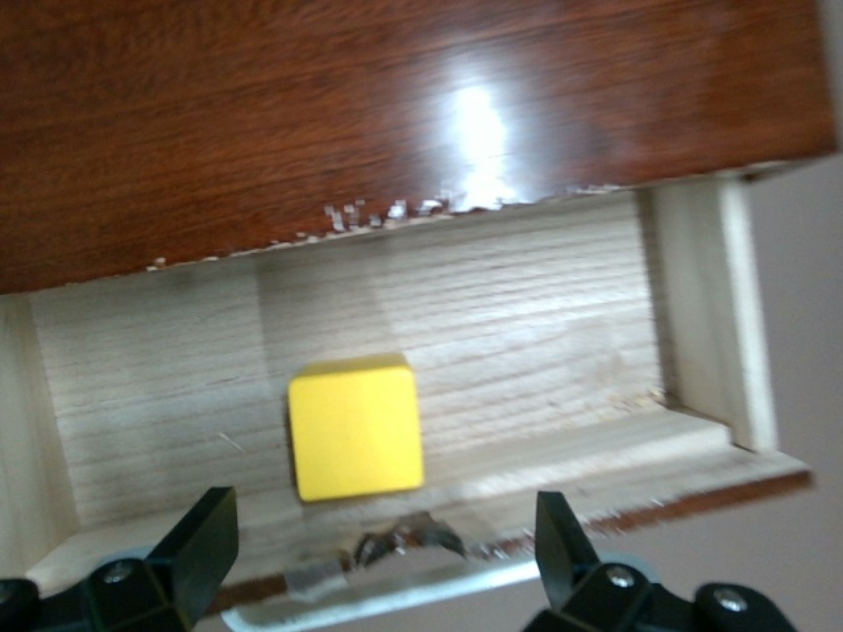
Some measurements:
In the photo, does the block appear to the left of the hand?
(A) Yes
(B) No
(A) Yes
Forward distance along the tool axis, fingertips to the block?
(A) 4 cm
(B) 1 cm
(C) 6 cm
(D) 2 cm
(A) 4 cm
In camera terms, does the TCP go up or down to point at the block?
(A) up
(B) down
(A) up
